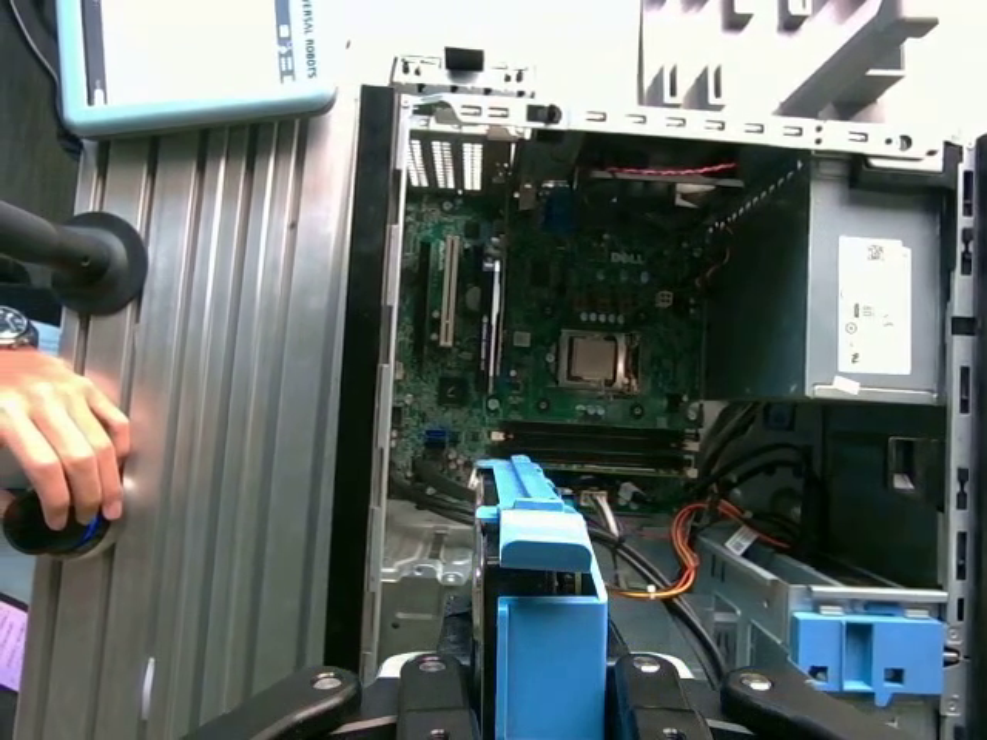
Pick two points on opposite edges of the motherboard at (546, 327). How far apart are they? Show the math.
Physical span ≈ 20.8 cm
Edge pixels: (546, 193), (546, 467)
Apparent span = 467 - 193 = 274 px
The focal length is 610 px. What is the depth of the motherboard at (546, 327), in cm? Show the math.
Depth = focal length * physical span / apparent span = 610 * 20.8 / 274 = 46.3 cm
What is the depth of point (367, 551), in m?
0.317
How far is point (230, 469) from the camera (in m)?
0.486
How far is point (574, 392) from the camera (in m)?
0.479
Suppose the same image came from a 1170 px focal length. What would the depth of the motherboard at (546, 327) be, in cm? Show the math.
Depth = focal length * physical span / apparent span = 1170 * 20.8 / 274 = 88.8 cm
